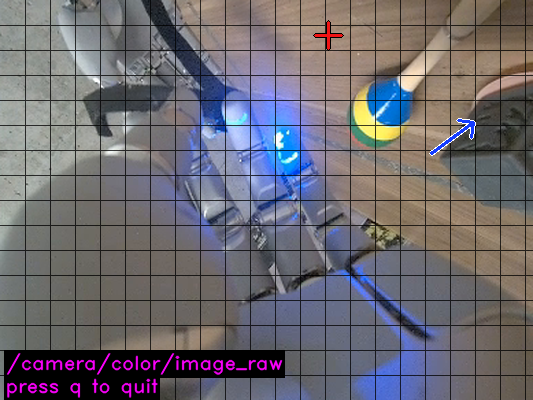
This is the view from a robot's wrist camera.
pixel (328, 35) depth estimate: 32.9 centimeters.
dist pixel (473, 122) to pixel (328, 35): 16.8 centimeters.
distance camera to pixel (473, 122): 22.7 centimeters.
